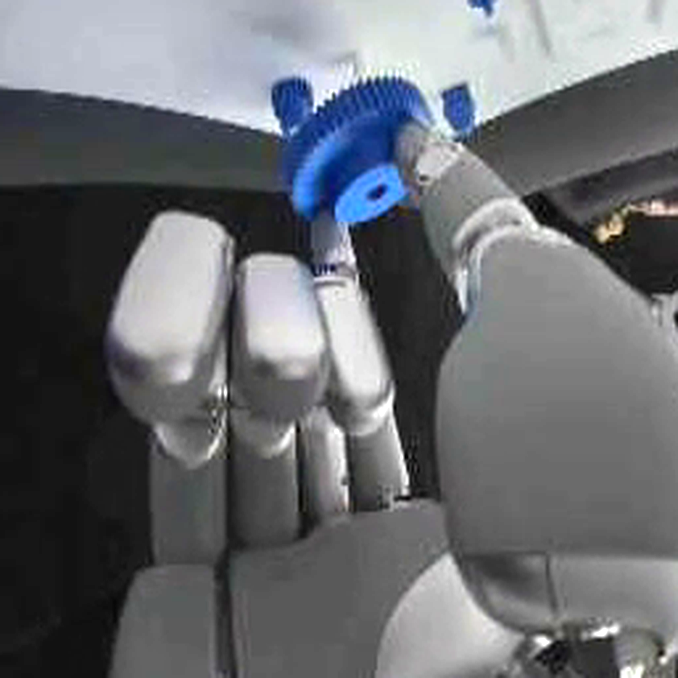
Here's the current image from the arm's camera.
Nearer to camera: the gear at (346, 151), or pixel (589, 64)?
the gear at (346, 151)
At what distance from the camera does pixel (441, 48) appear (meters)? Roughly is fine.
0.15 m
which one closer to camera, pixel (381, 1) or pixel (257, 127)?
pixel (381, 1)
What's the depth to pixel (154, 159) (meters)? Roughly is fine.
0.21 m
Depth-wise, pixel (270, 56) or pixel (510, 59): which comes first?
pixel (270, 56)
